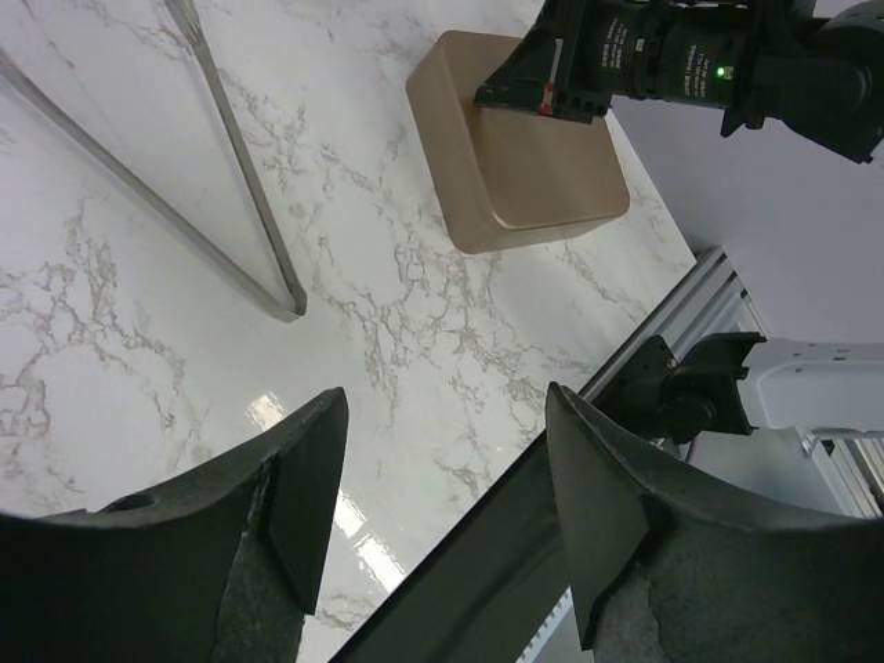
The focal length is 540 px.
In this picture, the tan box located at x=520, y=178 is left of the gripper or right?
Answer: It's right for the tan box located at x=520, y=178.
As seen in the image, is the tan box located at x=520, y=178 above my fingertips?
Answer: Yes.
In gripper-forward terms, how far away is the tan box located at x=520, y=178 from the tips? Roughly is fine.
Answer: Roughly 12 in.
